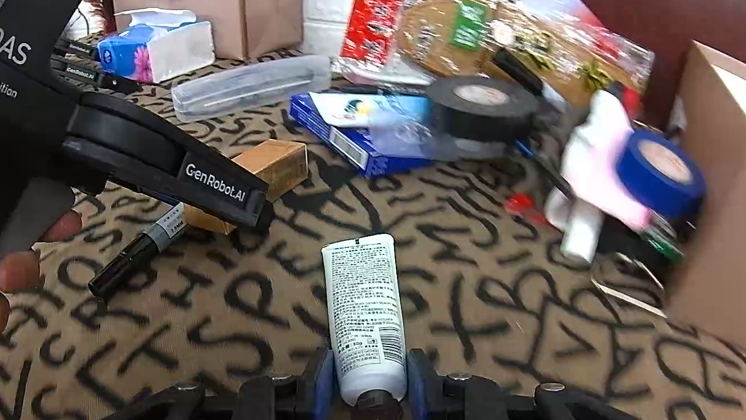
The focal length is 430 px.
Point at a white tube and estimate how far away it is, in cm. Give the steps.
Location: (364, 312)
Edge pixels: (330, 337), (404, 328)
Apparent size = sqrt((404 - 330)^2 + (337 - 328)^2) = 75 px
Real size ≈ 2.4 cm
Depth = focal length * real size / apparent size = 430 * 2.4 / 75 = 13.8 cm
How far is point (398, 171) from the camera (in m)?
0.29
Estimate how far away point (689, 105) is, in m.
0.27
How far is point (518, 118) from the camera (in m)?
0.25
